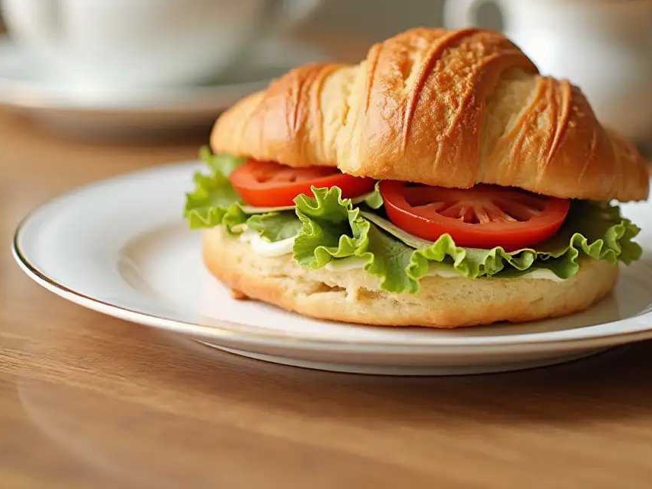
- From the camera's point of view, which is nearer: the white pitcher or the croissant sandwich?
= croissant sandwich
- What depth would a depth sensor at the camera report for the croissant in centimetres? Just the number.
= 64.7
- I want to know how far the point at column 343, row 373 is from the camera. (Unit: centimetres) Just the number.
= 61.4
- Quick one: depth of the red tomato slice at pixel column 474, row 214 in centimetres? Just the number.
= 65.2
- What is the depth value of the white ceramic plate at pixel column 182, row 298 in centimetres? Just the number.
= 67.5
